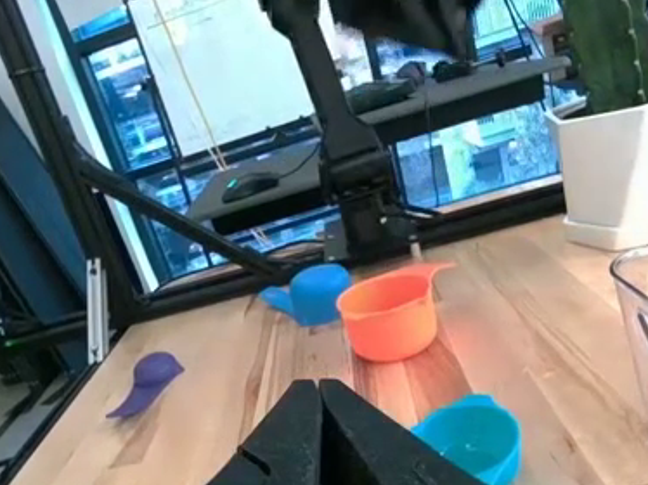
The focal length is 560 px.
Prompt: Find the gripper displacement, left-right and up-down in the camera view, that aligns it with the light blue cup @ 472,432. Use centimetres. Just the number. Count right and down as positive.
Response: (11.4, 13.7)

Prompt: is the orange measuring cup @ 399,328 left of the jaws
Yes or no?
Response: no

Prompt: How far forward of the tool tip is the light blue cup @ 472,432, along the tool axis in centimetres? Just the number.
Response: 20.1

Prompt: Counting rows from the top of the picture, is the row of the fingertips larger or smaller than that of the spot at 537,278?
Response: larger

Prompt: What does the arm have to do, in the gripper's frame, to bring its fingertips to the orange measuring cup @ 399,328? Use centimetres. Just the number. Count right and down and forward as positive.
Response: (10.1, 13.0, 34.9)

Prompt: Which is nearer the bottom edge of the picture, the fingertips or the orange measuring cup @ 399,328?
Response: the fingertips

